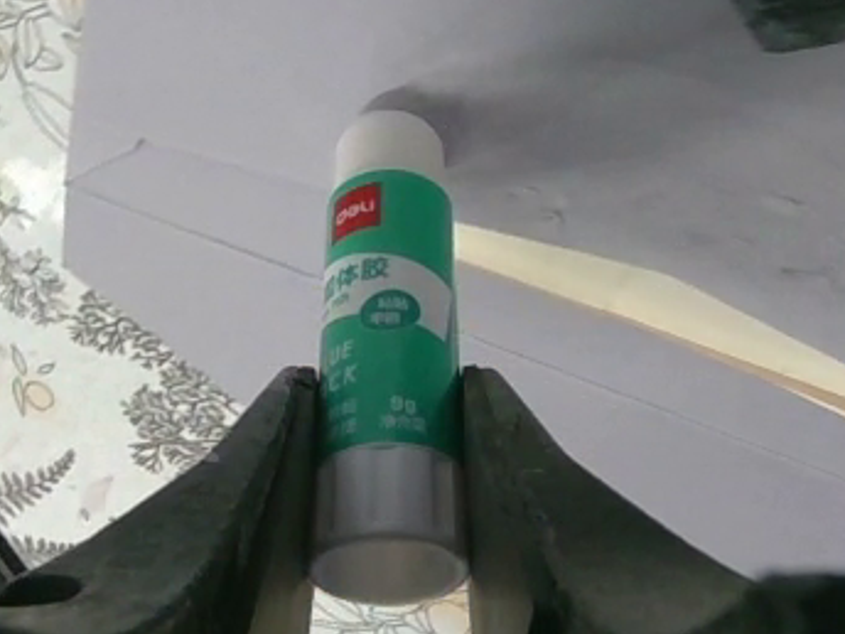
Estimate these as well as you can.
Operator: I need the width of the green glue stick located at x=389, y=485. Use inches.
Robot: 0.7 inches
